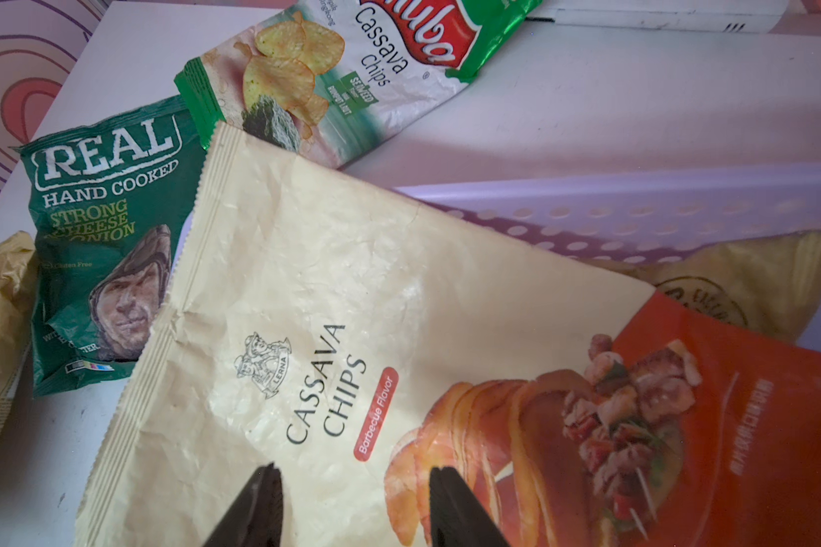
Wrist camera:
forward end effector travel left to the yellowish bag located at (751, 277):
0.06 m.
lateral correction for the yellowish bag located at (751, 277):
Right.
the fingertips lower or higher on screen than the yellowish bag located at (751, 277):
Lower.
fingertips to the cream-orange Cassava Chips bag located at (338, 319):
0.08 m.
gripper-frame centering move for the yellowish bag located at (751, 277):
0.15 m right, 0.04 m up.
